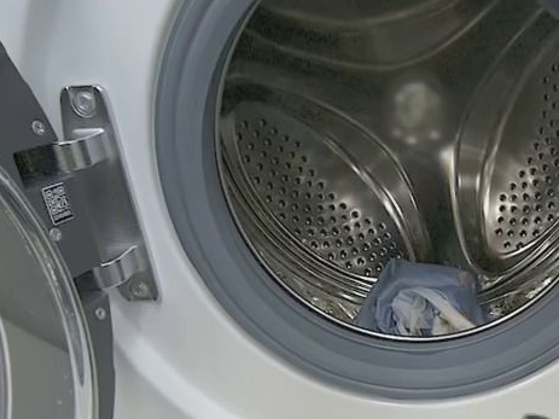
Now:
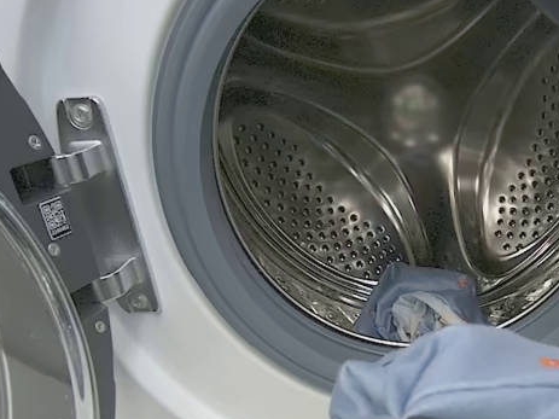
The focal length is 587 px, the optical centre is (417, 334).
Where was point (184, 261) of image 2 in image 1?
[185, 251]
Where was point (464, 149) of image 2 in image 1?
[465, 146]
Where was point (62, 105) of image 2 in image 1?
[65, 93]
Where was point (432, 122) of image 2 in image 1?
[434, 120]
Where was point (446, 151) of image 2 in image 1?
[447, 149]
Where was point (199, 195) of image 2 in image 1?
[201, 184]
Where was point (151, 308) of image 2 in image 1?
[151, 297]
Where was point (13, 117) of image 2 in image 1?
[17, 101]
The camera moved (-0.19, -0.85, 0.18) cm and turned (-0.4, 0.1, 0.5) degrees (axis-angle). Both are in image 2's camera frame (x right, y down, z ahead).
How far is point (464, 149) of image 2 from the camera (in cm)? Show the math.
Match in image 1: (465, 146)
Lens distortion: small
Without the rotation = (465, 146) rotated by (0.4, -0.1, -0.5) degrees = (462, 141)
Disparity in y = 141 − 149 = -8 px, too small to triangulate
Depth ≈ 64.7 cm
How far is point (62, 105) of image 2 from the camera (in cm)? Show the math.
Match in image 1: (65, 93)
Lens distortion: too large to triangulate
Depth ≈ 31.7 cm
